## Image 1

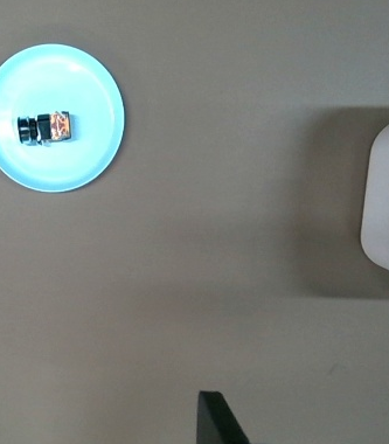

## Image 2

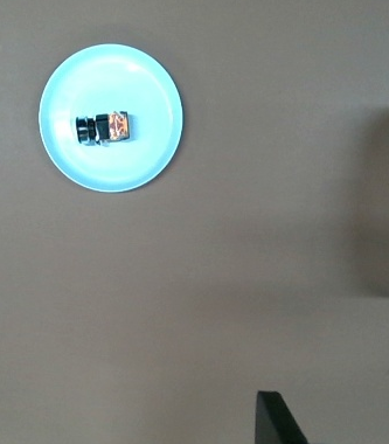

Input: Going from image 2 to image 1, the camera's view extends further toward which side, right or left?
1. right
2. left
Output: 1. right
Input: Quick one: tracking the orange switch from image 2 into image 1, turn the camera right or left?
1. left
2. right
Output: 1. left
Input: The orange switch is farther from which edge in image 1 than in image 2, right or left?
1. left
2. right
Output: 2. right
